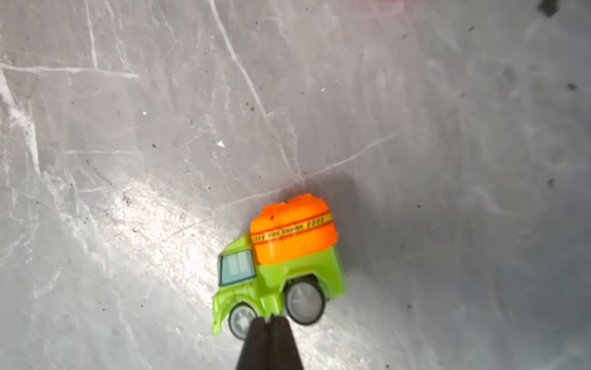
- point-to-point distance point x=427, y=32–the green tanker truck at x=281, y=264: 9.6 cm.
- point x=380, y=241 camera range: 14.5 cm.
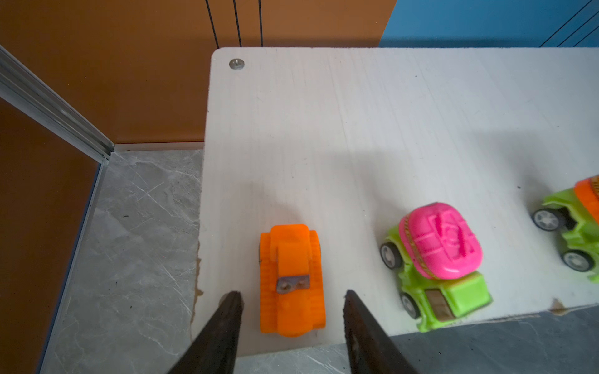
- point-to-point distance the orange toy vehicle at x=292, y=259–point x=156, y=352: 45.3 cm.
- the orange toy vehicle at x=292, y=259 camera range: 8.2 cm.
